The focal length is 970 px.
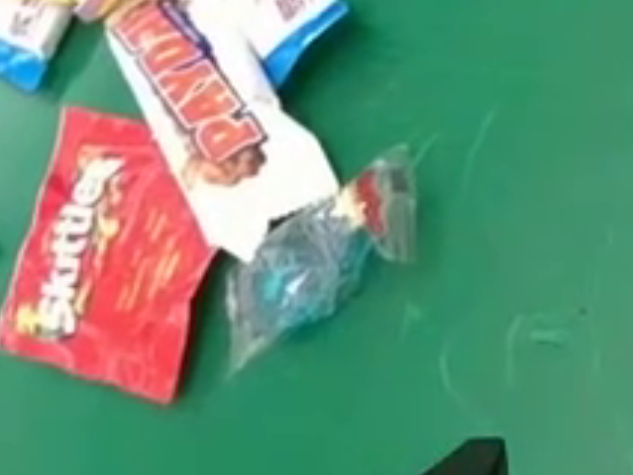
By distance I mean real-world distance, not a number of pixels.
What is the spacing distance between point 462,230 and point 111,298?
0.382 ft

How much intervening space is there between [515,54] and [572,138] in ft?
0.104

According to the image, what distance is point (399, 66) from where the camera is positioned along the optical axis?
0.293m

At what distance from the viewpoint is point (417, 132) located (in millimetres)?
284

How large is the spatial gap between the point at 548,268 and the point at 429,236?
0.038m

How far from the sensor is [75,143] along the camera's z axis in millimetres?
348

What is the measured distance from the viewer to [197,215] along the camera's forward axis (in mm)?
291

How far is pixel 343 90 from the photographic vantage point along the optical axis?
30.3 centimetres

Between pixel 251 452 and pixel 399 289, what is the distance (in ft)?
0.216

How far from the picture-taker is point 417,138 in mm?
284

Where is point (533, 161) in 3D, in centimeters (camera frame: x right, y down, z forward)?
(5.9, -2.1, 26.1)

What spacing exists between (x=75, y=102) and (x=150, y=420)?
0.385 feet

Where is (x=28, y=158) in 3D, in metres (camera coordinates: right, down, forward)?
(-0.096, -0.026, 0.371)

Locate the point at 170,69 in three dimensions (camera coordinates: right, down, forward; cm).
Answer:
(-4.0, -4.9, 30.8)

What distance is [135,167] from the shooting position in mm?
331

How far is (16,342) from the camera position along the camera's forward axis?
0.342 meters

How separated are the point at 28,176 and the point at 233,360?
0.115m

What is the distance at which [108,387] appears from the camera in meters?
0.326
